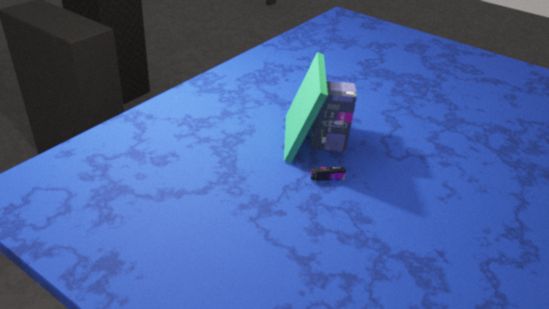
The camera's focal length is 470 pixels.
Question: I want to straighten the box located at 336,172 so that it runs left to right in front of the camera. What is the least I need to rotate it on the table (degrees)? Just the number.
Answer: 9

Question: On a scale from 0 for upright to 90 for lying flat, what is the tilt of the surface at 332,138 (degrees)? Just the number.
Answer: 0

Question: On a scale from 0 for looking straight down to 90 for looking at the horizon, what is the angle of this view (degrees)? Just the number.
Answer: 53

